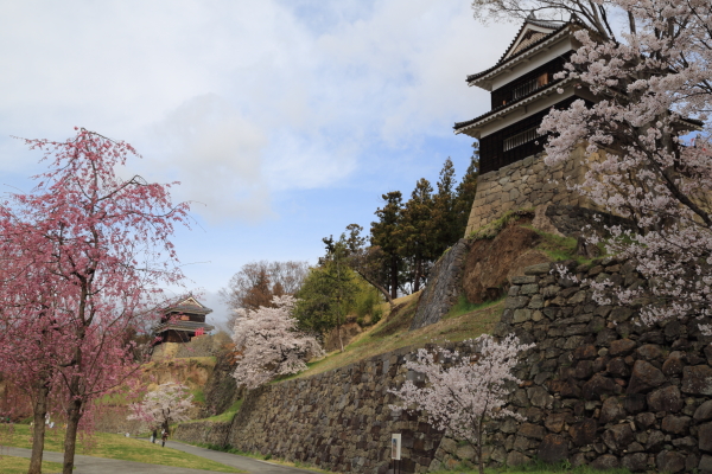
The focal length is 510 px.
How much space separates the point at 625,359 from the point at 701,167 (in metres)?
4.24

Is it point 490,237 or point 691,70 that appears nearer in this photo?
point 691,70

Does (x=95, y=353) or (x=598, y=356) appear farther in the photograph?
(x=598, y=356)

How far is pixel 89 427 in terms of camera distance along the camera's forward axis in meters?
11.9

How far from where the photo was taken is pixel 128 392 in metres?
10.5

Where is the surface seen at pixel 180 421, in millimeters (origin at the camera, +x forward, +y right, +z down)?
(49406, -17101, 18028)

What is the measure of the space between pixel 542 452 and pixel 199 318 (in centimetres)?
6306

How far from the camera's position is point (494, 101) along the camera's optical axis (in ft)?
87.8

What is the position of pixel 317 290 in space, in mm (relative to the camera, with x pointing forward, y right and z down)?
(36906, -2815, 3940)

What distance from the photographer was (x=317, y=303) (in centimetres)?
3656

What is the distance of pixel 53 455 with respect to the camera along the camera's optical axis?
64.1 ft

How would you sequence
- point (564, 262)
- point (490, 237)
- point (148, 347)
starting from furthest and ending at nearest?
point (490, 237) > point (564, 262) > point (148, 347)

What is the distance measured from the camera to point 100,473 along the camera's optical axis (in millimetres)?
15672

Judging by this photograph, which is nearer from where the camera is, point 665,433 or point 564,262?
point 665,433

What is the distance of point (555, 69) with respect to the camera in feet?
76.5

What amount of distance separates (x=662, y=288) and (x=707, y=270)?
1.06 m

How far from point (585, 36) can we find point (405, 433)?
39.1 feet

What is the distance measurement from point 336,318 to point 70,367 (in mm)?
27692

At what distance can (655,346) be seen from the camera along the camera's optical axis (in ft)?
33.0

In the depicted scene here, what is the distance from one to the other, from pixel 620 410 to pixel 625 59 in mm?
7639

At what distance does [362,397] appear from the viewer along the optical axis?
1906 centimetres

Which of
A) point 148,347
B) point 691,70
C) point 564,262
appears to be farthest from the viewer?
point 564,262

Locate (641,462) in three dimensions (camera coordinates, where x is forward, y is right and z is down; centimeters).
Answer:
(922, 520, 412)
